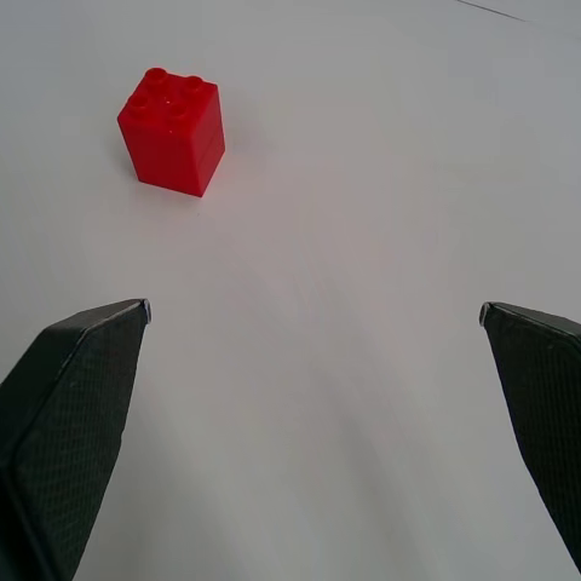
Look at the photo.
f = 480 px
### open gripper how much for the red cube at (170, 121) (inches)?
approximately 1.9 in

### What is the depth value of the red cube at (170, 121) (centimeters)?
approximately 18.4 cm

